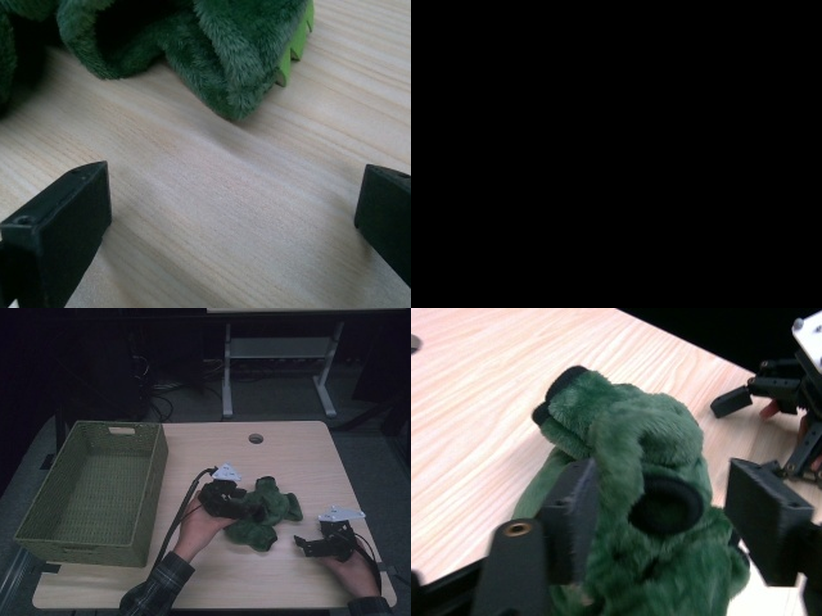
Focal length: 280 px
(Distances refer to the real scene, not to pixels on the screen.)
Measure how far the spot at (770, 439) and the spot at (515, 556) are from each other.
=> Approx. 30 centimeters
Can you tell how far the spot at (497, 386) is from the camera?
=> Approx. 28 centimeters
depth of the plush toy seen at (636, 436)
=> Approx. 14 centimeters
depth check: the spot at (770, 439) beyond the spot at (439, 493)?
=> Yes
